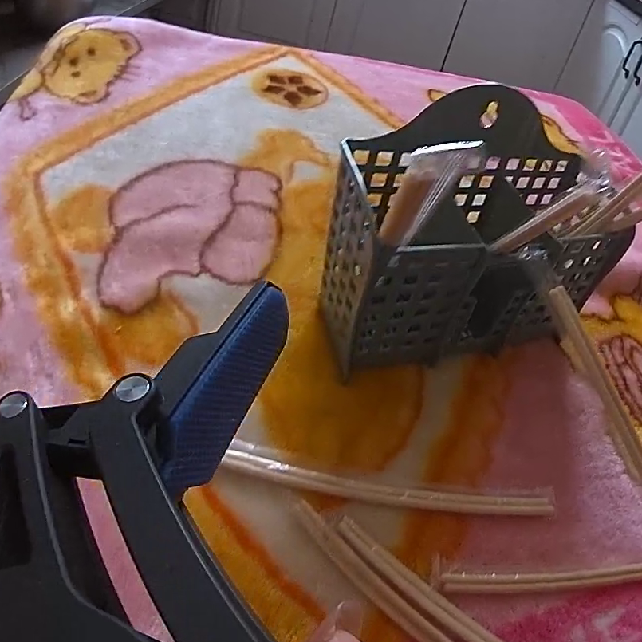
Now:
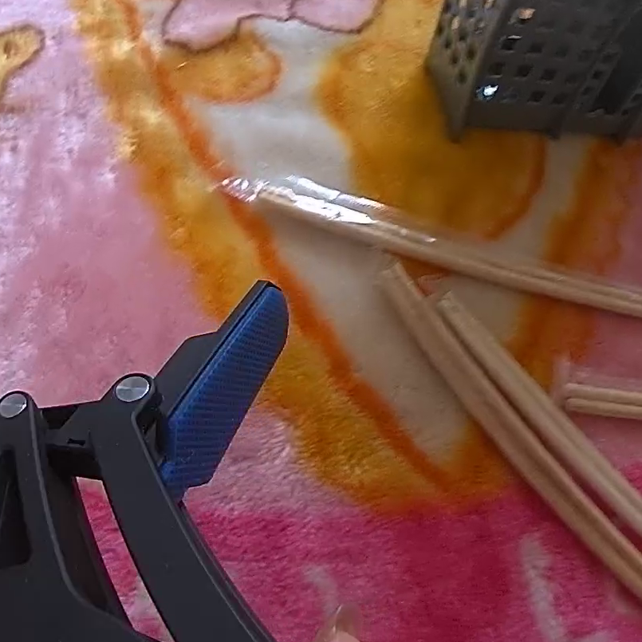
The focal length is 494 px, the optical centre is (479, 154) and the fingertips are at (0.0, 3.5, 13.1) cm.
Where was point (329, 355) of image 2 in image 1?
[264, 565]
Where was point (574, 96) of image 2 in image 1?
[442, 335]
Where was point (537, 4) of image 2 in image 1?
[390, 289]
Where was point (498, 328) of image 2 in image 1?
[386, 539]
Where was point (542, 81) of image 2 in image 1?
[410, 333]
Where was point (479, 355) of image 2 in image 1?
[372, 561]
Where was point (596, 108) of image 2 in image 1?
[466, 336]
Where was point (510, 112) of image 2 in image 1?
[388, 356]
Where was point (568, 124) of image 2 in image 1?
[444, 351]
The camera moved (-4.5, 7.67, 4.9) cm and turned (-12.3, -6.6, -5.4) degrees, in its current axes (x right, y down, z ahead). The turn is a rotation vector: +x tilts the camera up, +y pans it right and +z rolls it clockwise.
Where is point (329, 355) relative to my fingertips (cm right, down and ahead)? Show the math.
In image 1: (264, 565)
Lens distortion: too large to triangulate
Depth by eye: about 14.9 cm
Right of the camera: about -5.0 cm
Down from the camera: about 6.7 cm
From the fingertips = (right, down, depth) - fingertips = (-5.0, 6.7, 14.9) - (0.0, 3.5, 13.1) = (-5.0, 3.2, 1.8) cm
Between the fingers? no
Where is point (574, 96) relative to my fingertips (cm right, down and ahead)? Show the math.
In image 1: (442, 335)
Lens distortion: too large to triangulate
Depth by eye: about 25.2 cm
Right of the camera: about 4.9 cm
Down from the camera: about -3.1 cm
From the fingertips = (right, down, depth) - fingertips = (4.9, -3.1, 25.2) - (0.0, 3.5, 13.1) = (4.9, -6.6, 12.1) cm
Between the fingers? no
